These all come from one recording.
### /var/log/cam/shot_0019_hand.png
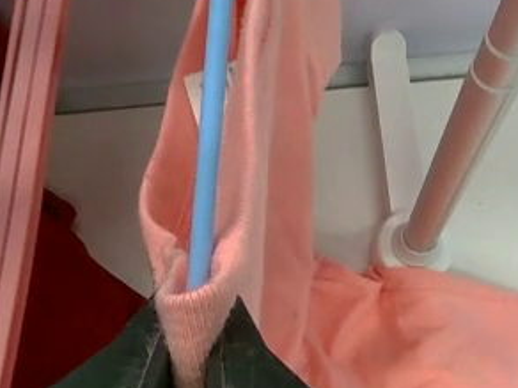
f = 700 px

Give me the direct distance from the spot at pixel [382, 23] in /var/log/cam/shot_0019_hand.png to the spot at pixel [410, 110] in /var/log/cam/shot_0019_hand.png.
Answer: 7.5 centimeters
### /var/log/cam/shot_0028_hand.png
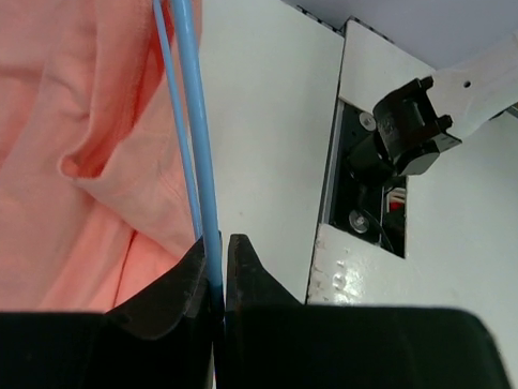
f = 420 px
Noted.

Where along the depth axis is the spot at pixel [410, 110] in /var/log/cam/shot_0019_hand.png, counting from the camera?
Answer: 56.9 centimeters
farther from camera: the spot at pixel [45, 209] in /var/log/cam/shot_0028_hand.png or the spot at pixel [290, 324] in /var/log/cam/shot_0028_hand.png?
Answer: The spot at pixel [45, 209] in /var/log/cam/shot_0028_hand.png
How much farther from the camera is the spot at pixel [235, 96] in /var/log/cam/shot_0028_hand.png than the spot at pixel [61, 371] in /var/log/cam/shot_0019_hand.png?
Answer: 42.5 centimeters
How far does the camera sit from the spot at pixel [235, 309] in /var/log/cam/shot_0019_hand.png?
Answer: 12.5 centimeters
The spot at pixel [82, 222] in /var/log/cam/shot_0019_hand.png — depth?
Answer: 54.9 centimeters
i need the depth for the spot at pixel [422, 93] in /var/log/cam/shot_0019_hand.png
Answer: 59.5 centimeters
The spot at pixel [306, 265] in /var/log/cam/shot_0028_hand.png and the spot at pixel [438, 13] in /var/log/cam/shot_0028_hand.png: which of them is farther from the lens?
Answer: The spot at pixel [438, 13] in /var/log/cam/shot_0028_hand.png
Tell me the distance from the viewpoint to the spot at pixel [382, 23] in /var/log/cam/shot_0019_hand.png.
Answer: 57.7 centimeters
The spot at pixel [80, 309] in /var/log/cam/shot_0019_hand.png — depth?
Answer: 46.0 centimeters
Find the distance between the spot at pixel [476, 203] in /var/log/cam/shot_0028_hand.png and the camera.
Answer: 65.5 centimeters
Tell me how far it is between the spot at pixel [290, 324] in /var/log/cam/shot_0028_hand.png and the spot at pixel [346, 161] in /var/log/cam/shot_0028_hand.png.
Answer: 53.2 centimeters
